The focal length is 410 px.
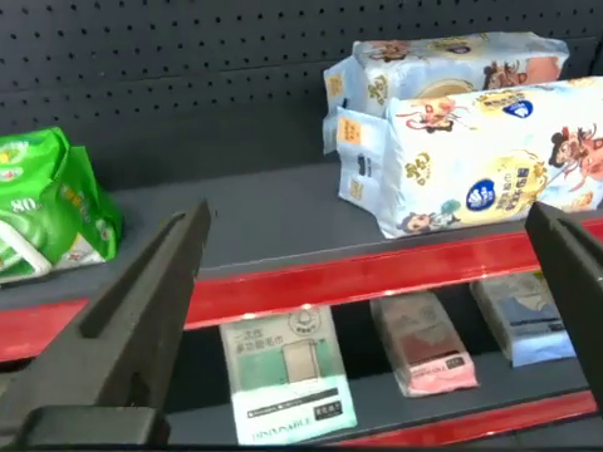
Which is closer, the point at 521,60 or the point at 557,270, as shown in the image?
the point at 557,270

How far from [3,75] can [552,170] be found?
58.6 centimetres

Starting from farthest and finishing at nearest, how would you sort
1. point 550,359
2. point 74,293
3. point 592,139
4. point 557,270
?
1. point 550,359
2. point 74,293
3. point 592,139
4. point 557,270

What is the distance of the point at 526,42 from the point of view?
403mm

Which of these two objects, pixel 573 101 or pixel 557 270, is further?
pixel 573 101

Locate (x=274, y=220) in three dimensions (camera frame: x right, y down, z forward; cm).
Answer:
(-2.3, -0.5, 38.5)

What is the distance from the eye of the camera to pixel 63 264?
34.9 centimetres

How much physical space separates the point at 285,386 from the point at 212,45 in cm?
46.7

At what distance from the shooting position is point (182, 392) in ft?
2.208

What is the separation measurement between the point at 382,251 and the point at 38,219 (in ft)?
0.836

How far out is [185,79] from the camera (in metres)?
0.533

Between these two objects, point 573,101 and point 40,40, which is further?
point 40,40

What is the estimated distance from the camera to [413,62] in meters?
0.382

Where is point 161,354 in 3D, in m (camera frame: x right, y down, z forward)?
(-0.032, 0.030, 0.099)

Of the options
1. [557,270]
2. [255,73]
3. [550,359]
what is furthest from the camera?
[550,359]

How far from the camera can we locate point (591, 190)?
0.329 meters

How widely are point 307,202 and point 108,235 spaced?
174 millimetres

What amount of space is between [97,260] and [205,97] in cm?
27.5

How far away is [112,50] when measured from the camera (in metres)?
0.506

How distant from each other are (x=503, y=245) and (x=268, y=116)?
327 mm

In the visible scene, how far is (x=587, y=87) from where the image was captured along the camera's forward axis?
316 millimetres

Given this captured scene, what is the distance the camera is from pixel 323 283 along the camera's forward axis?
0.346m

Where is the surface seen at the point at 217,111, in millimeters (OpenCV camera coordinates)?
(-106, -149, 554)
